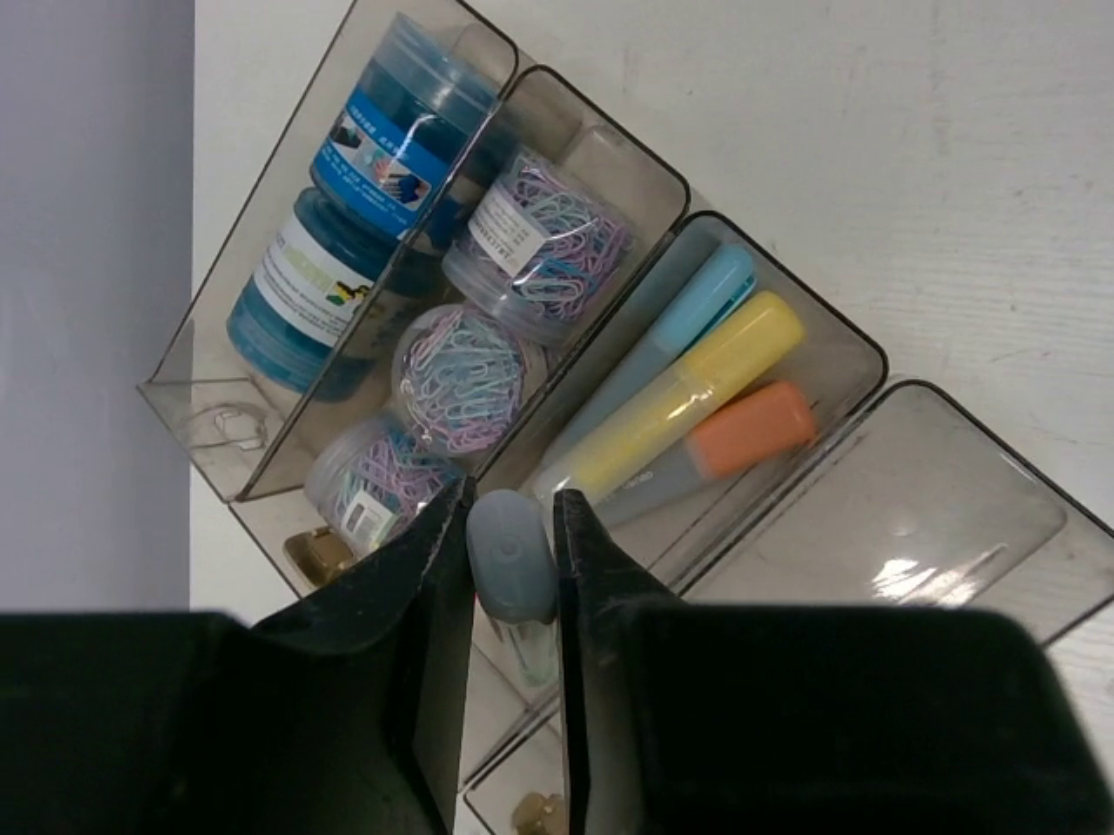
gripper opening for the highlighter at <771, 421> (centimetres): 2.0
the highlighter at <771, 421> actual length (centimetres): 7.8
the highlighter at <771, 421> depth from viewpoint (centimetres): 24.7
